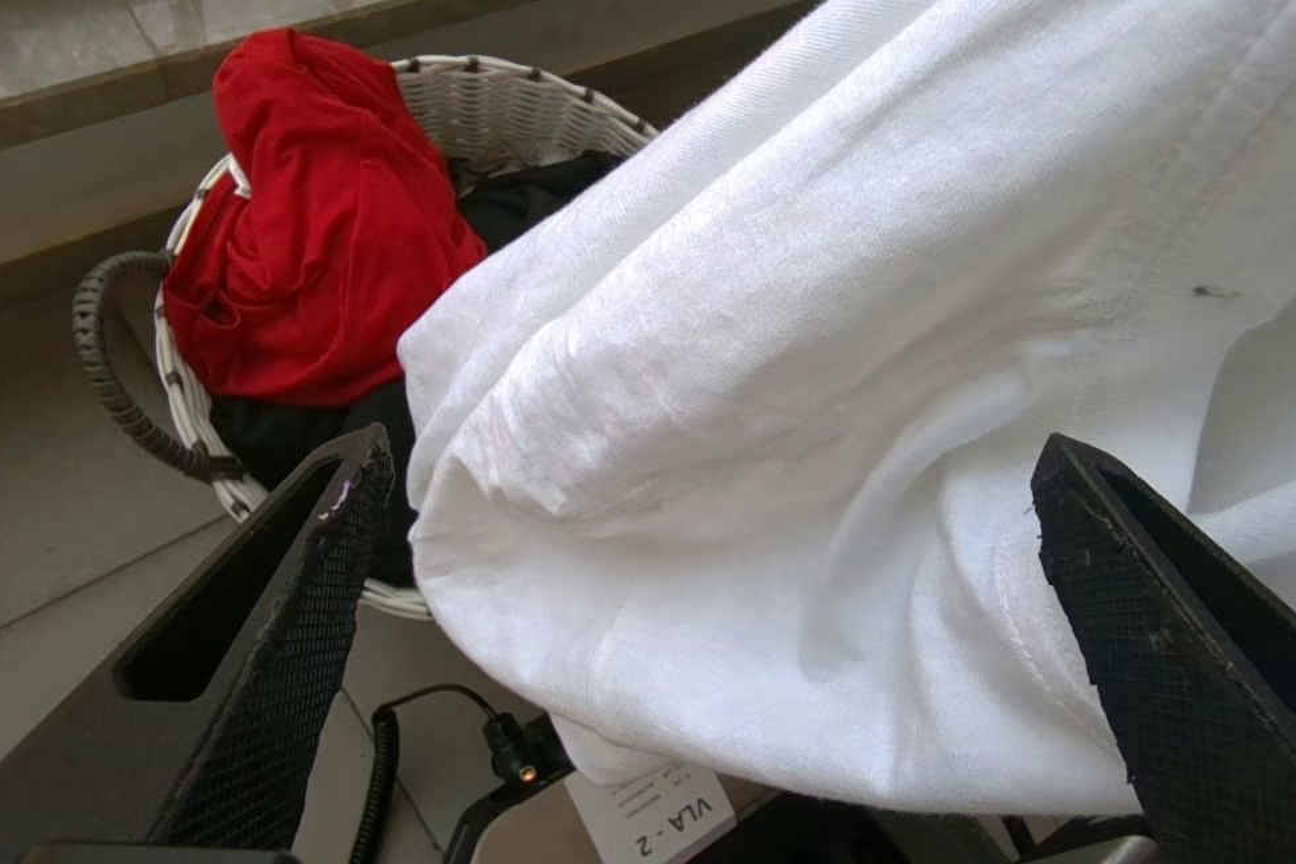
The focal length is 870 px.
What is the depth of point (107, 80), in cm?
53.8
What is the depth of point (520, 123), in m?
0.61
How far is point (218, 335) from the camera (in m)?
0.48
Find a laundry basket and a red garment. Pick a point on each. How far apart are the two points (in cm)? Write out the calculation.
Laundry basket: pixel (504, 115), depth: about 60.7 cm
Red garment: pixel (314, 264), depth: about 47.3 cm
Gap in the image plane: about 16.3 cm
Depth gap = 60.7 - 47.3 = 13.4 cm
Distance = sqrt(gap in the image plane^2 + depth gap^2) = sqrt(16.3^2 + 13.4^2) = 21.1 cm
